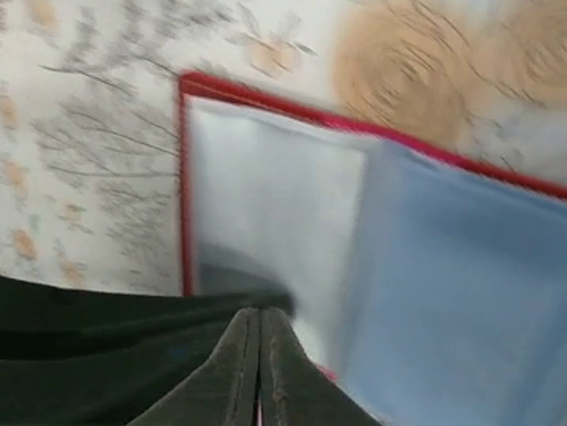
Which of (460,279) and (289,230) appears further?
(289,230)

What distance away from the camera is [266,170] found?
215 mm

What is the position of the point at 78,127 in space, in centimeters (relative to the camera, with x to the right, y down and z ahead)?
(-8.7, -3.6, 26.3)

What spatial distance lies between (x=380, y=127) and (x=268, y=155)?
44mm

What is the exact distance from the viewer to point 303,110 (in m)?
0.20

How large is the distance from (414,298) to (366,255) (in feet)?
0.07

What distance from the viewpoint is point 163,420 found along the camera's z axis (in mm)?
79

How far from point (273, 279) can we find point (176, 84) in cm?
7.9

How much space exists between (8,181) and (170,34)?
0.15m

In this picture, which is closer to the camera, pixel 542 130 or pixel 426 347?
pixel 542 130

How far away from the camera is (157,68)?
22.4cm

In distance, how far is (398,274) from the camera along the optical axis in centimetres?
20.0

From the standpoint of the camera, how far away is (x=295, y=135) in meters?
0.20

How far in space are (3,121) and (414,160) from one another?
20.6cm

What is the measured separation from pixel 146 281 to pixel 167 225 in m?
0.04

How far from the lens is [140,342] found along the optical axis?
0.627ft

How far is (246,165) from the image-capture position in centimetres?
22.0

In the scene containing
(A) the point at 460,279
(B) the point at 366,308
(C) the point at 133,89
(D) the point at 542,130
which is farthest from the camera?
(C) the point at 133,89

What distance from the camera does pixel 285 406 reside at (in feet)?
0.28

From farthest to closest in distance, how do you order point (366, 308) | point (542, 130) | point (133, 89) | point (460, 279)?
point (133, 89), point (366, 308), point (460, 279), point (542, 130)

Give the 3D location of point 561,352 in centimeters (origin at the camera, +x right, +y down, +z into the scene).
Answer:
(8.0, 4.0, 17.9)

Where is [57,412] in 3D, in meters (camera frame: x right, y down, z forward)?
(-0.059, 0.052, 0.159)

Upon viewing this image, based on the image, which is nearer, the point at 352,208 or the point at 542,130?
the point at 542,130
